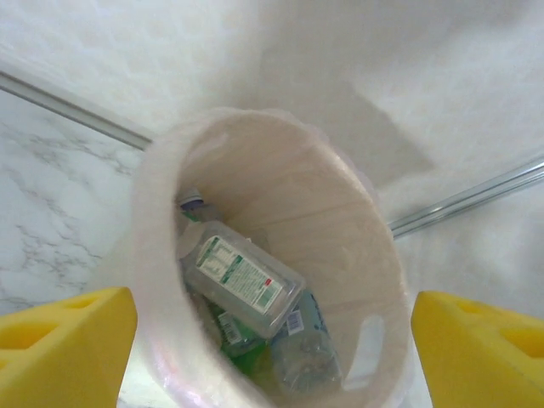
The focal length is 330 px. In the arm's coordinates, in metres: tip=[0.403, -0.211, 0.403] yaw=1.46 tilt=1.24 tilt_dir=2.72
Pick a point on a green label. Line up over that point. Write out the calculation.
Green label: at (219, 261)
Spot straight below the gripper: (24, 391)
Offset right in the picture ≈ 0.069 m
Offset up in the picture ≈ 0.086 m
Picture right, in the arm's axes = (cos(yaw), sin(yaw)) = (cos(1.46), sin(1.46)) = (0.111, 0.994)
Picture up, in the arm's axes = (-sin(yaw), cos(yaw)) = (-0.994, 0.111)
Move = offset right × picture right + offset up × picture up = 0.069 × (0.111, 0.994) + 0.086 × (-0.994, 0.111) = (-0.078, 0.078) m
New position = tip + move = (0.403, -0.211) + (-0.078, 0.078) = (0.325, -0.133) m
Distance to move = √((-0.078)² + 0.078²) = 0.110 m
Already lined up (within 0.02 m)? 0.110 ≥ 0.02, so no
